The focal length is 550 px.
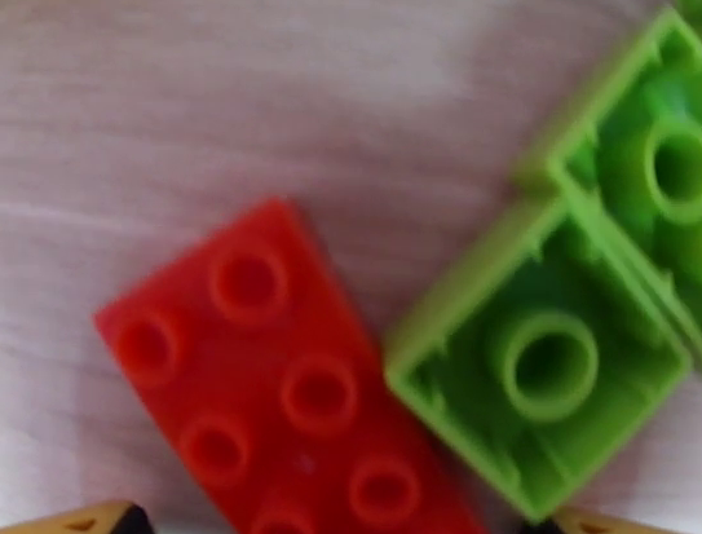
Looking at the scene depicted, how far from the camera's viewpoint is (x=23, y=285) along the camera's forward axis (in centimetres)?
8.7

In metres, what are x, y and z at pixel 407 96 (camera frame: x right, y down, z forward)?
(0.009, -0.027, 0.082)

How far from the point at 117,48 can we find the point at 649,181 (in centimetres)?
8.5

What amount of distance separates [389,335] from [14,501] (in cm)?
9.0

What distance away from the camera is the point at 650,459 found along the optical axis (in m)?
0.090

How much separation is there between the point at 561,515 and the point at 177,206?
8.5cm

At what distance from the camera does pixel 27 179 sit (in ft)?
0.276

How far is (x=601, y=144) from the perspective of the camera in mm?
69

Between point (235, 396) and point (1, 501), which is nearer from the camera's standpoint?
point (235, 396)

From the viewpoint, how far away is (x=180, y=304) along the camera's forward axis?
67 millimetres

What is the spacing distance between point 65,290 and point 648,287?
92mm

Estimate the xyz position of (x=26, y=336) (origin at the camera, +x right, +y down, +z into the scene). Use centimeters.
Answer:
(-6.1, 1.3, 8.8)

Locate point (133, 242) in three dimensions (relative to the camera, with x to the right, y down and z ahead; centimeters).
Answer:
(-3.6, -0.4, 8.5)

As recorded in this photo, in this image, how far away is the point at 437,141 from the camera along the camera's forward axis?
8.3 cm

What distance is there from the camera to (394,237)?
0.279 ft

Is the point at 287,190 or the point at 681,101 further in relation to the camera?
the point at 287,190

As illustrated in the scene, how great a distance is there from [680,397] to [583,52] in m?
0.067

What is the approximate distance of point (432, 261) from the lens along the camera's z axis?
85 mm

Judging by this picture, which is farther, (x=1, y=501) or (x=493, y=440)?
(x=1, y=501)

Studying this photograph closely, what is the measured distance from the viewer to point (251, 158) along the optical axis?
0.084 meters
